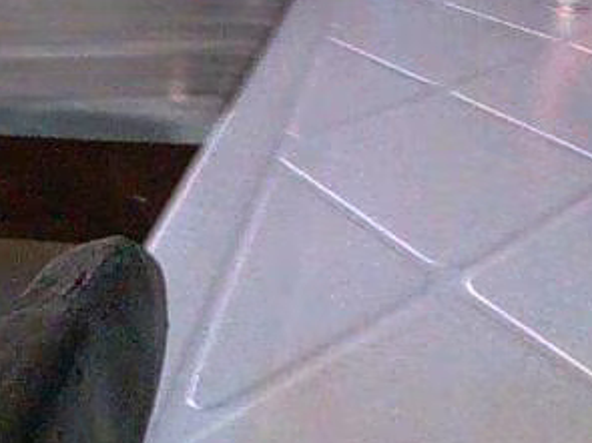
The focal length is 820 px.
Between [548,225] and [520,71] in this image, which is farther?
[520,71]

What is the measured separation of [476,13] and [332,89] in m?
0.162

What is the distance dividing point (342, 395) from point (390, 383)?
0.013 meters

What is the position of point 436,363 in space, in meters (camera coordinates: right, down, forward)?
(0.037, 0.038, 0.214)

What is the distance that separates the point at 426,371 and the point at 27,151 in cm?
25.6

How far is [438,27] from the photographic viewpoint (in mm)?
475

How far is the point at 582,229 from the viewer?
271 millimetres

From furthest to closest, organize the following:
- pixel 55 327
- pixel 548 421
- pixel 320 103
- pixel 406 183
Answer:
pixel 320 103 > pixel 406 183 > pixel 548 421 > pixel 55 327

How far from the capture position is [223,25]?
473 millimetres

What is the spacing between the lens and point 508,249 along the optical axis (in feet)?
0.857

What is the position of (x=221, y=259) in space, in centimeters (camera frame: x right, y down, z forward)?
(-2.3, 1.2, 26.0)

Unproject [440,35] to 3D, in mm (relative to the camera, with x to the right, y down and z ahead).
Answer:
(82, -106, 460)

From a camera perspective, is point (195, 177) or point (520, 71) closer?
point (195, 177)

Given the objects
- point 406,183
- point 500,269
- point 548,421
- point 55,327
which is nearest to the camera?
point 55,327

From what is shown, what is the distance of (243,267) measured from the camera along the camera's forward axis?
0.256m

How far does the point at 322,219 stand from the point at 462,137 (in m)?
0.091

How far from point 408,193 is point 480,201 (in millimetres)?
26

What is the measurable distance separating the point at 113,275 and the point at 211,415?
0.122 m

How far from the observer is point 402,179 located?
0.304 m

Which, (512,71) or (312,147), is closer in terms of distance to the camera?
(312,147)

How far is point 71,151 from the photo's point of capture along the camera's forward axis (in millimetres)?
391

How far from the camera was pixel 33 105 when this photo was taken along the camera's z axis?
38.1 centimetres

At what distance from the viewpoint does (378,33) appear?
0.462 meters
